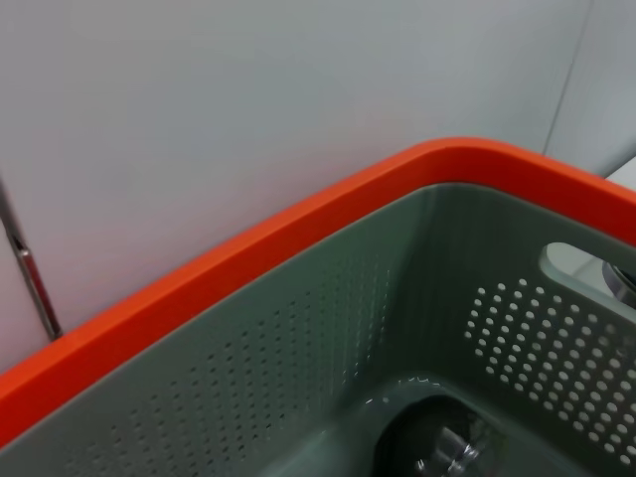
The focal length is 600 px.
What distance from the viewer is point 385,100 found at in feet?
1.02

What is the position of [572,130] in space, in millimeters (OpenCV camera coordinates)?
(215, -93, 503)

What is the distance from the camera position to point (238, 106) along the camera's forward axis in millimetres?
247

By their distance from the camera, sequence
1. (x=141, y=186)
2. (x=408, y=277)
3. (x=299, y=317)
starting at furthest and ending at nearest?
1. (x=408, y=277)
2. (x=299, y=317)
3. (x=141, y=186)

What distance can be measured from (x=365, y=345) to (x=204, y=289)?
0.16m

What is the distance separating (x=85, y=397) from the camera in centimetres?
23.1

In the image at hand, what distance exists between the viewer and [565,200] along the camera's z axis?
303 millimetres

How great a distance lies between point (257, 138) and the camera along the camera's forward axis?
26.3 centimetres

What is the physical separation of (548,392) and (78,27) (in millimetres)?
324

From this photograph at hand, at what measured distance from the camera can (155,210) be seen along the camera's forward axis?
0.807 ft

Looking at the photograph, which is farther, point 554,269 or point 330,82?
point 554,269

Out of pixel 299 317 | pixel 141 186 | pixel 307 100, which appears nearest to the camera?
pixel 141 186

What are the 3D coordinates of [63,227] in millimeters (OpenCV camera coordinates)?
(-90, -6, 222)

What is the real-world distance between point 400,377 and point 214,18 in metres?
0.29

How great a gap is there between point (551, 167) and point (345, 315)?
133 mm

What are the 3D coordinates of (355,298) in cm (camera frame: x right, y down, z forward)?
(2.4, 3.1, 33.9)

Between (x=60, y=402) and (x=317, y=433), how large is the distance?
20.4 cm

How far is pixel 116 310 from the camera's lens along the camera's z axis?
22.9 cm

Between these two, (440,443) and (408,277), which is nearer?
(440,443)

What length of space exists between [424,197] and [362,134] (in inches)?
1.92

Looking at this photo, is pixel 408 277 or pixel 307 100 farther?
pixel 408 277

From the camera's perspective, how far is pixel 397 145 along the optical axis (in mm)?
338

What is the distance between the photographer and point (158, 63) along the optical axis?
213mm
